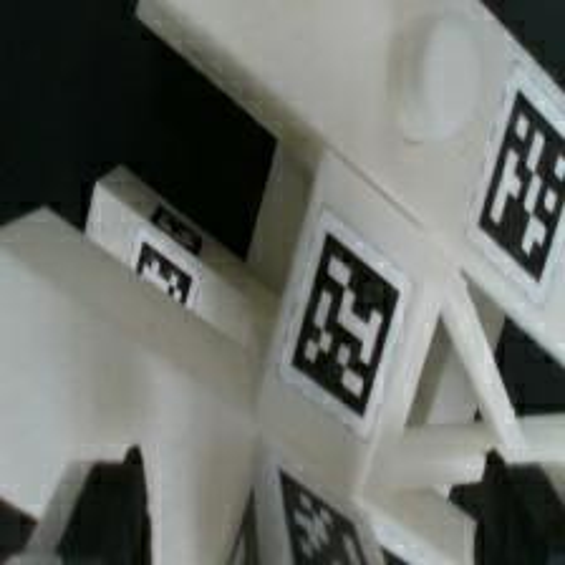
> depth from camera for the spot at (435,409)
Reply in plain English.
From where the picture was taken, the spot at (435,409) is about 18.4 centimeters away.
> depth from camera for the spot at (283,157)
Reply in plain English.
From where the picture was taken, the spot at (283,157) is about 18.6 centimeters away.
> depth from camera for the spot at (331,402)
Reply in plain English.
From where the picture was taken, the spot at (331,402) is about 10.1 centimeters away.
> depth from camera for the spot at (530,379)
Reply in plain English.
From where the picture was taken, the spot at (530,379) is about 21.6 centimeters away.
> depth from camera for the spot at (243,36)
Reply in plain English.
From where the picture was taken, the spot at (243,36) is about 8.6 centimeters away.
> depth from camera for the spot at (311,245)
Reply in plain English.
From where the picture was taken, the spot at (311,245) is about 9.5 centimeters away.
